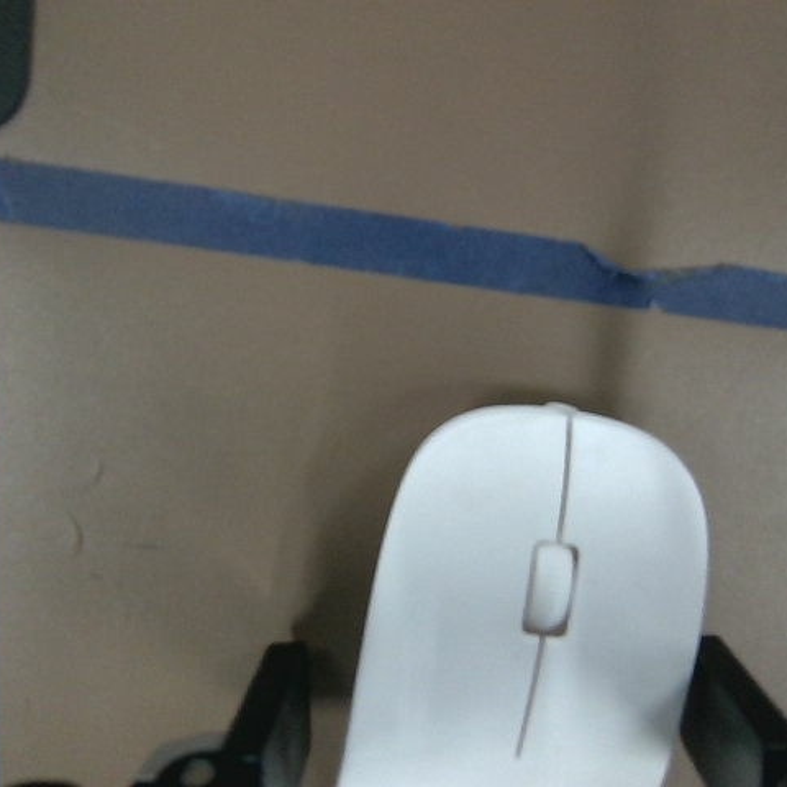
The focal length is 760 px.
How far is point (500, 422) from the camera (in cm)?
11.9
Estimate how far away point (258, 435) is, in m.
0.14
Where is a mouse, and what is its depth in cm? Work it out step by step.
Location: (532, 635)
Edges: (374, 581), (697, 639)
Apparent size = √((697 − 374)² + (639 − 581)²) = 328 px
Real size ≈ 5.4 cm
Depth = focal length × real size / apparent size = 760 × 5.4 / 328 = 12.5 cm
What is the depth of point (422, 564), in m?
0.12
